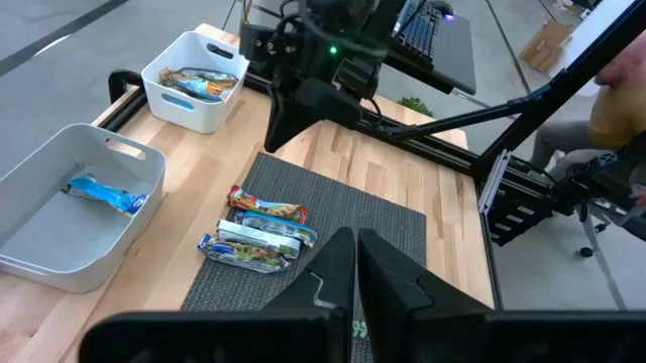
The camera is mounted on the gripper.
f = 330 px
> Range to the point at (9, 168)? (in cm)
128.0
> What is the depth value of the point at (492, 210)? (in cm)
86.1
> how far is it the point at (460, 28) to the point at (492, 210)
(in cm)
74.2
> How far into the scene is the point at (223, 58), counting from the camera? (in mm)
686
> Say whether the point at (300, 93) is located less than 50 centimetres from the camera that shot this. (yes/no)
yes
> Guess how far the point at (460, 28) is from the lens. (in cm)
121.2
